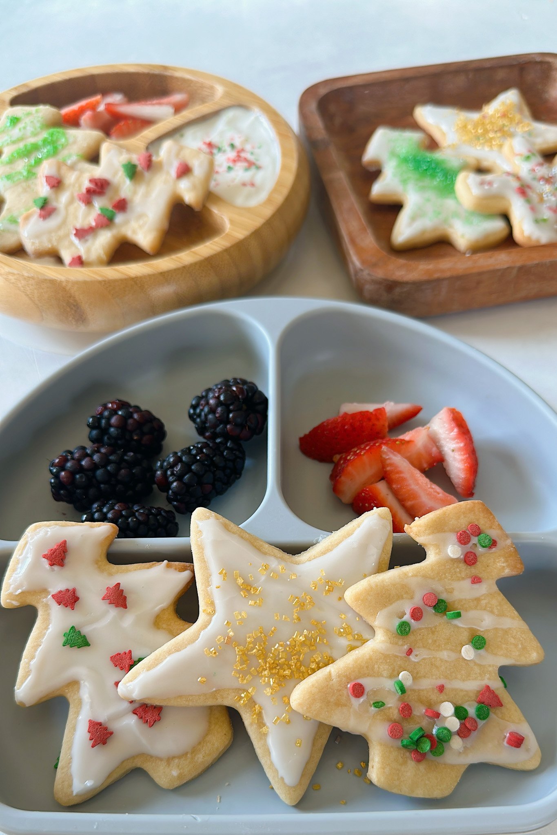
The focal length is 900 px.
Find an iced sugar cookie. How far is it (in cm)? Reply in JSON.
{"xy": [266, 635], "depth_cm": 25.8}
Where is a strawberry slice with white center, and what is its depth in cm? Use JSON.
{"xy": [371, 464], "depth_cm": 30.4}
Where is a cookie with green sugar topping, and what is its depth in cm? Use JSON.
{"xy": [425, 194], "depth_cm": 37.4}
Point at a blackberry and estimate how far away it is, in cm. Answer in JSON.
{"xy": [99, 476], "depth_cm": 29.7}
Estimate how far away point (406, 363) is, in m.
0.339
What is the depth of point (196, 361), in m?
0.346
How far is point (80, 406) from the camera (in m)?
0.332
